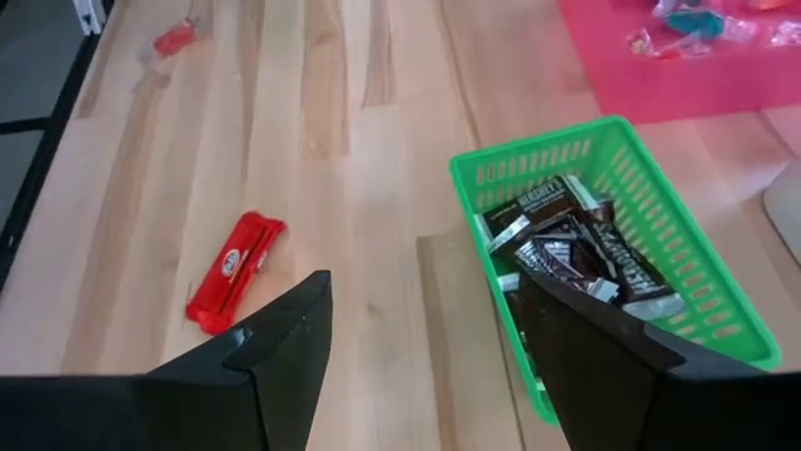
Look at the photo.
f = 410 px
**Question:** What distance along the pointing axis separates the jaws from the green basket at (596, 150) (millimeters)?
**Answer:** 165

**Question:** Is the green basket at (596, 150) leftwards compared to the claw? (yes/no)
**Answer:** No.

